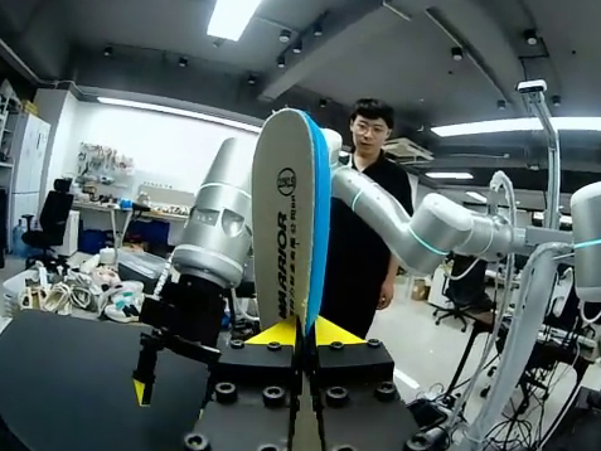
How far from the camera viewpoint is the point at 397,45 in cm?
275.8

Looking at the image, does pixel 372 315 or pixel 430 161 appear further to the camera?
pixel 430 161

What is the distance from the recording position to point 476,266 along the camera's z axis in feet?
9.538

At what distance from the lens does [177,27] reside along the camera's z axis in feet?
8.779

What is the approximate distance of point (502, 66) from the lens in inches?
89.03

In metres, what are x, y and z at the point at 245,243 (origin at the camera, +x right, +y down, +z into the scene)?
(-0.073, 0.024, 0.345)

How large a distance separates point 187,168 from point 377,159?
4.109 meters

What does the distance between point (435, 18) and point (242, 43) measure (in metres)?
2.632

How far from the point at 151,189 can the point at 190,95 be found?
1.769m

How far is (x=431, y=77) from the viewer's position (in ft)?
10.615

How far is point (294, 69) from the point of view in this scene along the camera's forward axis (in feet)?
10.527

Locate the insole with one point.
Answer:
(286, 217)

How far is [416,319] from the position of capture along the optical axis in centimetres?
318.0

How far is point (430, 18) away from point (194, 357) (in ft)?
10.824

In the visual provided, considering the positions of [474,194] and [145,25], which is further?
[474,194]

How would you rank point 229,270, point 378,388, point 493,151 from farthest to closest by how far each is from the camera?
1. point 493,151
2. point 229,270
3. point 378,388

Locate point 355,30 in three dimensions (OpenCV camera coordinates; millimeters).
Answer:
(548, -1971, 2129)

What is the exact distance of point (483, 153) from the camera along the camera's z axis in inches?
169.74
